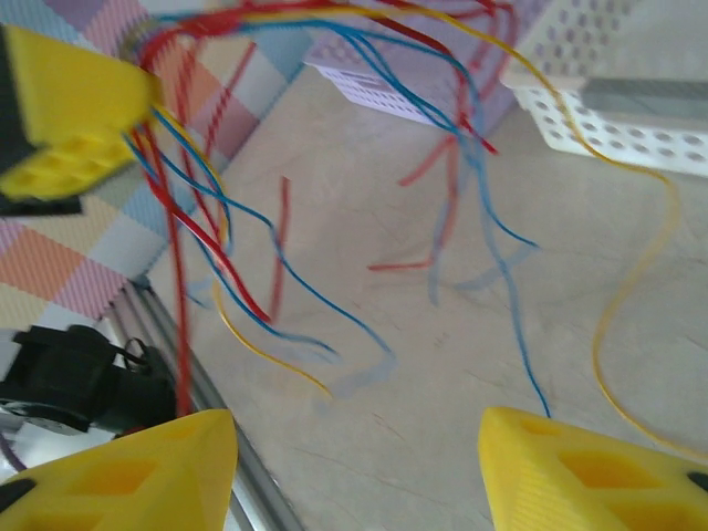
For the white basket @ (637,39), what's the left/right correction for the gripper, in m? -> 0.220m right
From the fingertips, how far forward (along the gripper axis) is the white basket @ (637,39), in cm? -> 31.0cm
